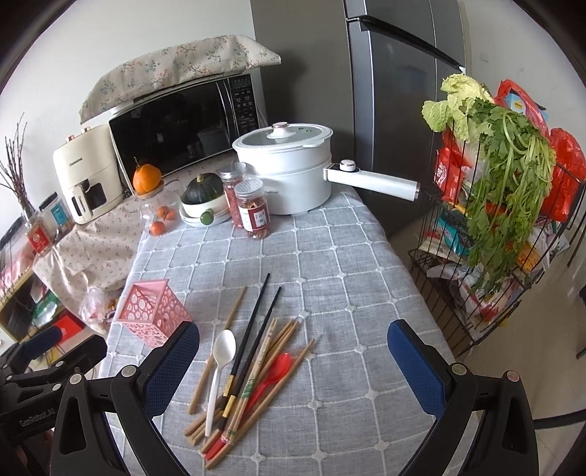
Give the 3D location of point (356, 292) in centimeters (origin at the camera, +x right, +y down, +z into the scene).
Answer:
(10.2, 5.7, 35.7)

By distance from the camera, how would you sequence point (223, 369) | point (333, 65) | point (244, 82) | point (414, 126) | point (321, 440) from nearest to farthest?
point (321, 440) → point (223, 369) → point (333, 65) → point (244, 82) → point (414, 126)

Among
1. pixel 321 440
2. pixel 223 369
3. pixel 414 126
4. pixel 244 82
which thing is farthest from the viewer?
pixel 414 126

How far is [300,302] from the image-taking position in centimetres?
35.7

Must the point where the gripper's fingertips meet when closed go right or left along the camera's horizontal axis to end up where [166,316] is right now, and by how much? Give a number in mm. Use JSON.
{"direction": "left", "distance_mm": 181}

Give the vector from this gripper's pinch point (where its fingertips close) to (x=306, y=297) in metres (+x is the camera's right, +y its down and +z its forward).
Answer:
(0.018, 0.027, 0.234)

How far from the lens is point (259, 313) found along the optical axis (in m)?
0.348

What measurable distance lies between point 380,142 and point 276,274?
0.470 meters

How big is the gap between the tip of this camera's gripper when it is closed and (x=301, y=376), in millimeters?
182

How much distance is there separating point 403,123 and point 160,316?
782 millimetres

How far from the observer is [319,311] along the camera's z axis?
1.118 feet

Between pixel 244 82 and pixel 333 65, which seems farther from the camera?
pixel 244 82

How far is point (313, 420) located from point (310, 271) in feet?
0.821

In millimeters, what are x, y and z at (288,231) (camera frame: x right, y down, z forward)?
(-13, -57, 489)

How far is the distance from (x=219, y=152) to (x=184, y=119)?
16.3 centimetres

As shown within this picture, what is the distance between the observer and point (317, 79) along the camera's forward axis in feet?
1.784

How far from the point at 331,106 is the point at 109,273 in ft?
3.027

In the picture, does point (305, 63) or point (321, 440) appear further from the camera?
point (305, 63)

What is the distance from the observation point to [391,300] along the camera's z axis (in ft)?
1.100

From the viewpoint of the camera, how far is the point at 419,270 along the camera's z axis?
0.514 meters

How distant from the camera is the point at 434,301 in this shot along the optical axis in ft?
1.547

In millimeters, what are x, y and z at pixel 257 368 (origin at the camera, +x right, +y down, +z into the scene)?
(-49, 145, 270)

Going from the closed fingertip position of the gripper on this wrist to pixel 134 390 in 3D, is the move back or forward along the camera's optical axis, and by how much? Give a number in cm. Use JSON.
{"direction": "back", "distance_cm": 7.5}

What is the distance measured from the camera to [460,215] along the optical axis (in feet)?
1.095

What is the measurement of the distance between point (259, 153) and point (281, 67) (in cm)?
56.2

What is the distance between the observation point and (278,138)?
1.487 feet

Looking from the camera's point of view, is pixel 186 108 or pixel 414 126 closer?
pixel 186 108
